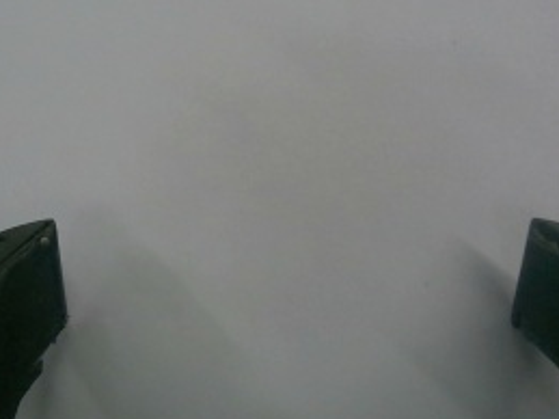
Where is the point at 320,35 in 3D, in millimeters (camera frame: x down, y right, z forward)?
(-54, 13, 147)

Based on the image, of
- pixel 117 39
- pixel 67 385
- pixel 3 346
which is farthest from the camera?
pixel 117 39

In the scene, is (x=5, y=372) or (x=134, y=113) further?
(x=134, y=113)

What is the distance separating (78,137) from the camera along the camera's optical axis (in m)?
0.130

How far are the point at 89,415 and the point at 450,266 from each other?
9.3 cm

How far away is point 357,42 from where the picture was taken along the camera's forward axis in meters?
0.146

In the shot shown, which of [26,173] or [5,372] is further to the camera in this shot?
[26,173]

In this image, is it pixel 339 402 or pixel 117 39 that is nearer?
pixel 339 402

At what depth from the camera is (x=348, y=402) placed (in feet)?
0.355

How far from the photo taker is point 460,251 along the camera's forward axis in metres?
0.123

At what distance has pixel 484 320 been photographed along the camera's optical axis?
0.117 m

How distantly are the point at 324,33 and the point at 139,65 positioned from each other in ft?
0.191

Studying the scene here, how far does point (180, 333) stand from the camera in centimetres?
11.1

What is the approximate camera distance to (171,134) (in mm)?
132

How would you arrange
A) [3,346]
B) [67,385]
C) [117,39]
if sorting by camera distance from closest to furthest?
[3,346]
[67,385]
[117,39]

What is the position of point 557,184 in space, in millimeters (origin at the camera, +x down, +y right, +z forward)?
(-7, 74, 130)

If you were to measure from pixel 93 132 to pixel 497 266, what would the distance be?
0.114 m

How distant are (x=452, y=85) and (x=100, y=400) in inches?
5.00

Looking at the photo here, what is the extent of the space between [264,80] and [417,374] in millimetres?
90

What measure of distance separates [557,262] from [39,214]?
105mm

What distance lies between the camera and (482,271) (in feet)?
0.397

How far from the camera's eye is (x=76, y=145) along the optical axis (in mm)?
129

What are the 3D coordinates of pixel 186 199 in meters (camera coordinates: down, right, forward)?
(-0.003, -0.025, 0.125)
